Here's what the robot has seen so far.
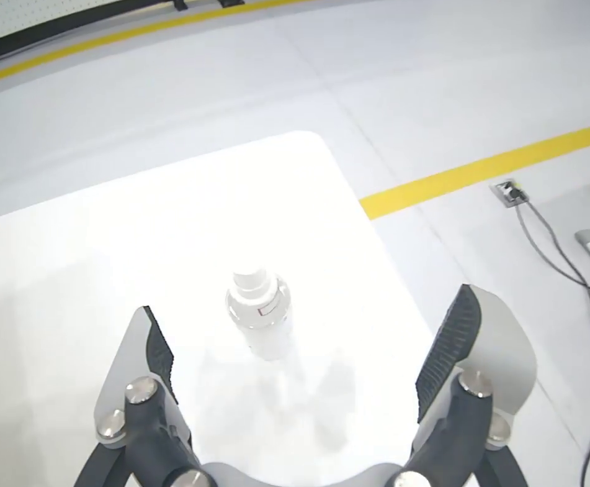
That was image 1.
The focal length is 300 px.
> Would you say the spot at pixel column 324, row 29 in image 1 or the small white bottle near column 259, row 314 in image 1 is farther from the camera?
the spot at pixel column 324, row 29 in image 1
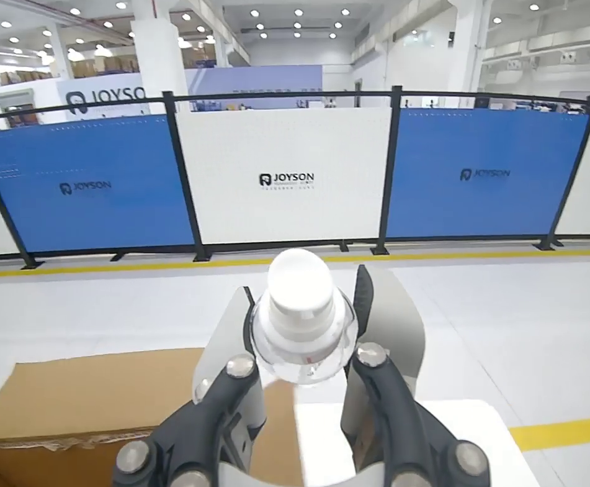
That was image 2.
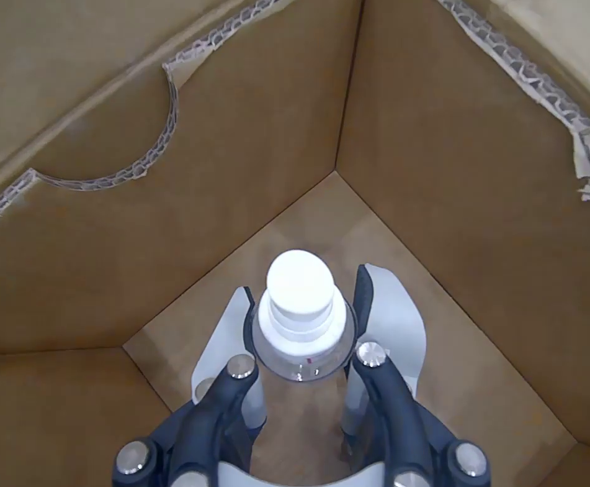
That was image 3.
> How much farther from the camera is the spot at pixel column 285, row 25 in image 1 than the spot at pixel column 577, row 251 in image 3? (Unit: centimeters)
164.5 cm
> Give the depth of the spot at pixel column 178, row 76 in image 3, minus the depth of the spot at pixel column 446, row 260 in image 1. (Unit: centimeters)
-85.6 cm
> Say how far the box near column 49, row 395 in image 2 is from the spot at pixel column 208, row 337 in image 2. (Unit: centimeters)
129.2 cm
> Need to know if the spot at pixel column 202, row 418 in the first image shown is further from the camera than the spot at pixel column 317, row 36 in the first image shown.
no
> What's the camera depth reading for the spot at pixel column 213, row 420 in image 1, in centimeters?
23.0 cm
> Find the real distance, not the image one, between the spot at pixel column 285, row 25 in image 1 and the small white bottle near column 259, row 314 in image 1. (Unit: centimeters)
200.7 cm
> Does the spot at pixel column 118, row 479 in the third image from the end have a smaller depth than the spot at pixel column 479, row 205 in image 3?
yes
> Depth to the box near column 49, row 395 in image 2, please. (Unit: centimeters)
36.9 cm
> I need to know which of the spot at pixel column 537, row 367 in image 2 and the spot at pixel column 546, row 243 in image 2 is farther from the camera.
the spot at pixel column 546, row 243 in image 2
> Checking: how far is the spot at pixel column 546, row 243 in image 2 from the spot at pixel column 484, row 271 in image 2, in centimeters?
87.7 cm
